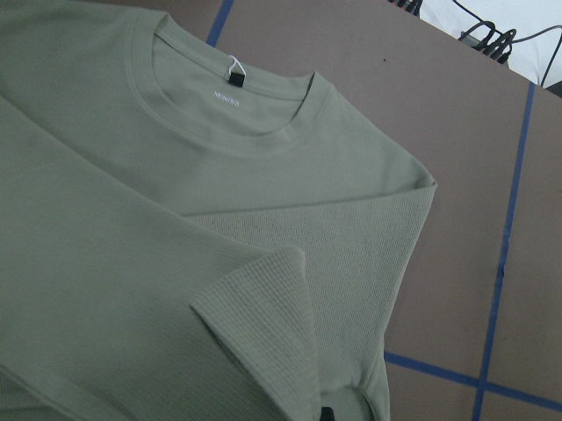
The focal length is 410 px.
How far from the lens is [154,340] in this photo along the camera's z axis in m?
0.264

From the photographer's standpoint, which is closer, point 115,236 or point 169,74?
point 115,236

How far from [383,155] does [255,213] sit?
158 mm

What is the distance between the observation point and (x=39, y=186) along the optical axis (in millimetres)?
303

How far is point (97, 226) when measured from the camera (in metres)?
0.296

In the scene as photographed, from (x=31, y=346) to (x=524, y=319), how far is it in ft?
1.593

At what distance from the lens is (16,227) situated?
0.286 metres

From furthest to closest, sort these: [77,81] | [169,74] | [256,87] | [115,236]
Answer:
[256,87] → [169,74] → [77,81] → [115,236]

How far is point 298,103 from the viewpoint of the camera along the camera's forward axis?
40.8cm

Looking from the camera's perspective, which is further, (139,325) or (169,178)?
(169,178)

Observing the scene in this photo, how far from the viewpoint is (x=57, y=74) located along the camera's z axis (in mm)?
335

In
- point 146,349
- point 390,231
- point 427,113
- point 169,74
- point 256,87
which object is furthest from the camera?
point 427,113

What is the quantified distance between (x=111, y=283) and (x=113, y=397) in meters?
0.073

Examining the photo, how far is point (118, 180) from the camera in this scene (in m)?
0.338

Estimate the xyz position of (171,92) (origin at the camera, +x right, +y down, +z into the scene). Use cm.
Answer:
(-9.8, -10.8, 36.6)

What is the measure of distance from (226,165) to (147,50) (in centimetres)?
12.2

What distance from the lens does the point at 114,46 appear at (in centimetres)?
35.4

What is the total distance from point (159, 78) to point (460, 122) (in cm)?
33.7

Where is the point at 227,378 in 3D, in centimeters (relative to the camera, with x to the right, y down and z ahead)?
(-3.2, 10.0, 24.7)

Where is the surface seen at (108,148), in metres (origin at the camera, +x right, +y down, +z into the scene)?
(-0.144, -0.053, 0.339)

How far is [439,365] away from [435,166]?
0.697 ft

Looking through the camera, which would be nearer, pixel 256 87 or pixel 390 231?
pixel 256 87

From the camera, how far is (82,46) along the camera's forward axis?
34.5 cm
